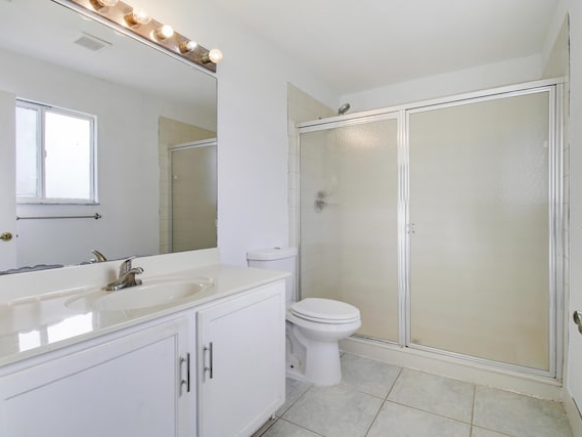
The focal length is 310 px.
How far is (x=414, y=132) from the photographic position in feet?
7.25

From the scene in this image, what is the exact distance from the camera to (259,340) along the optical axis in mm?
1386

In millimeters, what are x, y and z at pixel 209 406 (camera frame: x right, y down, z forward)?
(-304, 702, 1150)

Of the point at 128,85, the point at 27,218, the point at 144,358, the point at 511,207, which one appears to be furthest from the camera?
the point at 511,207

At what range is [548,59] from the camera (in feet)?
6.82

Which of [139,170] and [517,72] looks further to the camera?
[517,72]

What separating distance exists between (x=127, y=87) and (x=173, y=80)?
10.6 inches

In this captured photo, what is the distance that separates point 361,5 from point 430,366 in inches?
95.0

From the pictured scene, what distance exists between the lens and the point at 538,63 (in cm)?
241

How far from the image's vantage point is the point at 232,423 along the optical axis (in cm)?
125

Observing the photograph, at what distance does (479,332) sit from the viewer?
6.60 ft

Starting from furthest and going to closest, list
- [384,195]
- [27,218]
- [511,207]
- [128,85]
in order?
[384,195] > [511,207] > [128,85] > [27,218]

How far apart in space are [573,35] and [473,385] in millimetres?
2035

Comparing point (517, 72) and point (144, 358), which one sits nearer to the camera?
point (144, 358)

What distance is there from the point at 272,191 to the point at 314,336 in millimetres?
1080

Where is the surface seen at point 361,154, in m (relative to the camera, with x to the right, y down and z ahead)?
(0.57, -0.52, 2.44)

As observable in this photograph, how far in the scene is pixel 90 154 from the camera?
1.35 m

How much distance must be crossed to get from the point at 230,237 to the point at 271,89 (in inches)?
46.2

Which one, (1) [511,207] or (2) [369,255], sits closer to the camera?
(1) [511,207]

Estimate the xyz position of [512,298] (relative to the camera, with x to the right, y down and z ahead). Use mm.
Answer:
(1406, 505, 1907)

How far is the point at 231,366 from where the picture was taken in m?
1.25

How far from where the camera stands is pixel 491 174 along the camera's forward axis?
196 cm

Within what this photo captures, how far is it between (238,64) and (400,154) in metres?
1.30
